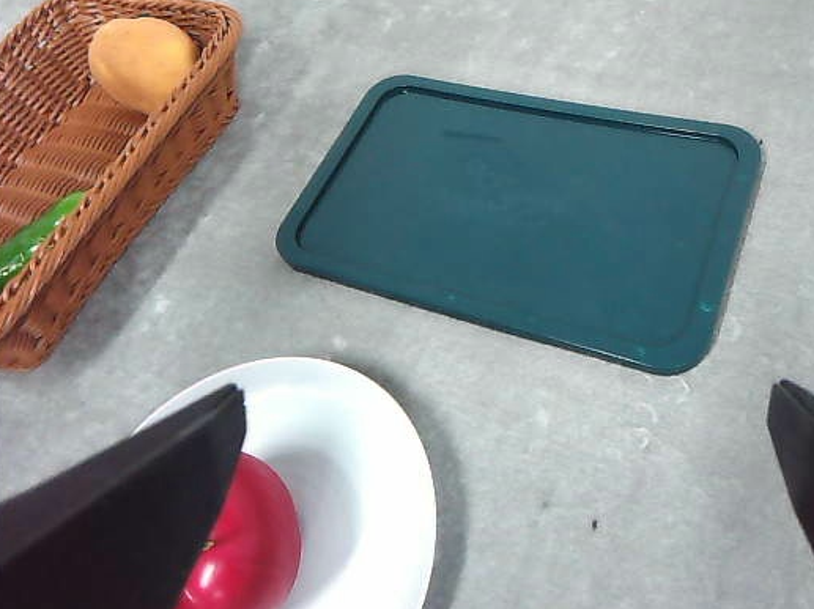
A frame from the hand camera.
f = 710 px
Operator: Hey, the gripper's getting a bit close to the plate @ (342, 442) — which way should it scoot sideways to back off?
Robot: Right.
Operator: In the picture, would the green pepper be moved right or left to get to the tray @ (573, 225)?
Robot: Right.
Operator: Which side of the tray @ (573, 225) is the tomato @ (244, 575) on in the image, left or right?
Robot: Left.
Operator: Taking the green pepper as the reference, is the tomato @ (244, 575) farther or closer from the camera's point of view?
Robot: Closer.
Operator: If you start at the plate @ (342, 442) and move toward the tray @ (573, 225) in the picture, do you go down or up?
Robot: Up.
